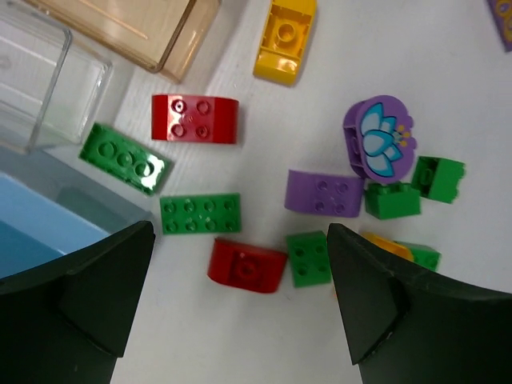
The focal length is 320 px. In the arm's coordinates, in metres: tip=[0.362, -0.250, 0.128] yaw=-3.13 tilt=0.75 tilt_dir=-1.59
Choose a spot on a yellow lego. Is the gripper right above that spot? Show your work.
Yellow lego: pixel (290, 18)
Going straight down, the gripper lands at: (241, 197)
Error right in the picture ~ 0.037 m
Error up in the picture ~ 0.133 m
Picture right, in the arm's axes = (cos(yaw), sin(yaw)) = (cos(-3.13), sin(-3.13)) = (-1.000, -0.012)
Picture up, in the arm's axes = (-sin(yaw), cos(yaw)) = (0.012, -1.000)
Move = error right * picture right + error up * picture up = 0.037 * (-1.000, -0.012) + 0.133 * (0.012, -1.000) = (-0.035, -0.133) m
Goal = tip + move = (0.362, -0.250) + (-0.035, -0.133) = (0.327, -0.383) m
Length of the move = sqrt((-0.035)**2 + (-0.133)**2) = 0.138 m
Lined up (within 0.02 m)? 0.138 >= 0.02, so no
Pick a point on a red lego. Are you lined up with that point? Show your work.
Red lego: pixel (196, 119)
Going straight down, the gripper lands at: (241, 197)
Error right in the picture ~ -0.030 m
Error up in the picture ~ 0.059 m
Picture right, in the arm's axes = (cos(yaw), sin(yaw)) = (cos(-3.13), sin(-3.13)) = (-1.000, -0.012)
Picture up, in the arm's axes = (-sin(yaw), cos(yaw)) = (0.012, -1.000)
Move = error right * picture right + error up * picture up = -0.030 * (-1.000, -0.012) + 0.059 * (0.012, -1.000) = (0.031, -0.059) m
Goal = tip + move = (0.362, -0.250) + (0.031, -0.059) = (0.393, -0.309) m
Length of the move = sqrt(0.031**2 + (-0.059)**2) = 0.067 m
Lined up (within 0.02 m)? 0.067 >= 0.02, so no
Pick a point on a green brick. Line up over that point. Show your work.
Green brick: pixel (114, 154)
Going straight down, the gripper lands at: (241, 197)
Error right in the picture ~ -0.100 m
Error up in the picture ~ 0.036 m
Picture right, in the arm's axes = (cos(yaw), sin(yaw)) = (cos(-3.13), sin(-3.13)) = (-1.000, -0.012)
Picture up, in the arm's axes = (-sin(yaw), cos(yaw)) = (0.012, -1.000)
Move = error right * picture right + error up * picture up = -0.100 * (-1.000, -0.012) + 0.036 * (0.012, -1.000) = (0.100, -0.035) m
Goal = tip + move = (0.362, -0.250) + (0.100, -0.035) = (0.462, -0.285) m
Length of the move = sqrt(0.100**2 + (-0.035)**2) = 0.106 m
Lined up already (within 0.02 m)? 0.106 >= 0.02, so no
